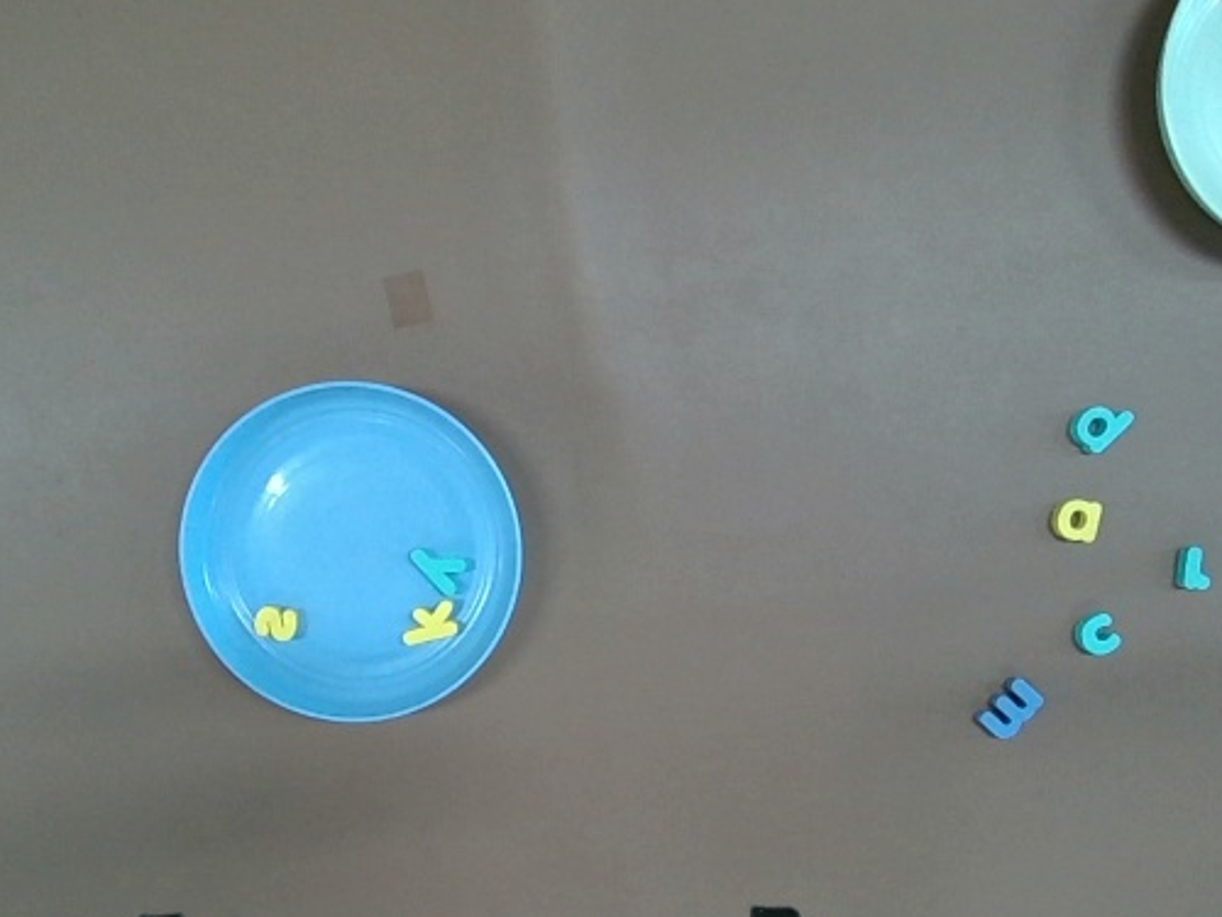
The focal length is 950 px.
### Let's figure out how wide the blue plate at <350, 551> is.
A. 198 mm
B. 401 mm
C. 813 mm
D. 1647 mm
A

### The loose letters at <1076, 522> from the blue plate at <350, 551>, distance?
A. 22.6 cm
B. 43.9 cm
B

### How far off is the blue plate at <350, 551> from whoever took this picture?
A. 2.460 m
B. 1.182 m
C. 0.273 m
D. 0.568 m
D

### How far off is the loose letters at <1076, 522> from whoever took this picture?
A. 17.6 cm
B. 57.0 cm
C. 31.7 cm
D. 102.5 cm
B

